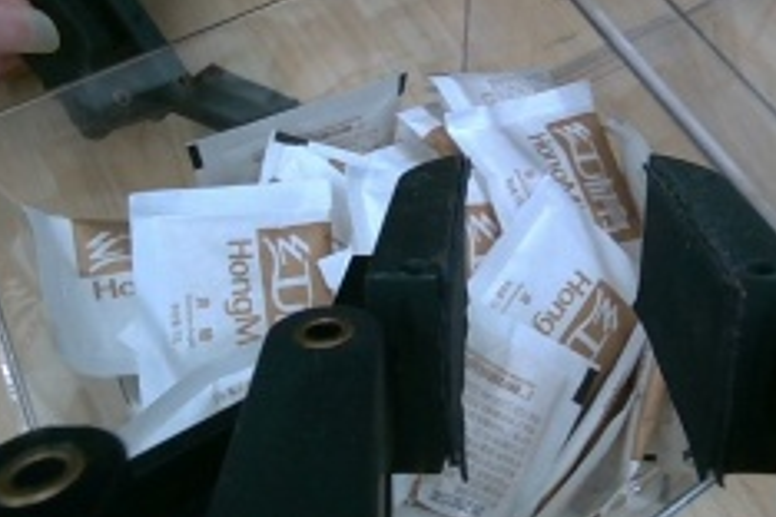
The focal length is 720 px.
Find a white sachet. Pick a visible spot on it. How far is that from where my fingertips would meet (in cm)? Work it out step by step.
Where the fingertips would meet: pixel (553, 210), depth ≈ 11.2 cm
White sachet: pixel (230, 243), depth ≈ 18.3 cm
Forward = object depth - fingertip depth = 18.3 - 11.2 = 7.1 cm
Right of the fingertips ≈ -7.6 cm
Down from the fingertips ≈ 1.3 cm
Distance = √(forward² + right² + down²) = √(7.1² + (-7.6)² + 1.3²) = 10.5 cm
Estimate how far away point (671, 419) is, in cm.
17.1
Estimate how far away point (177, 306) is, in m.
0.173
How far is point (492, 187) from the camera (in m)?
0.201
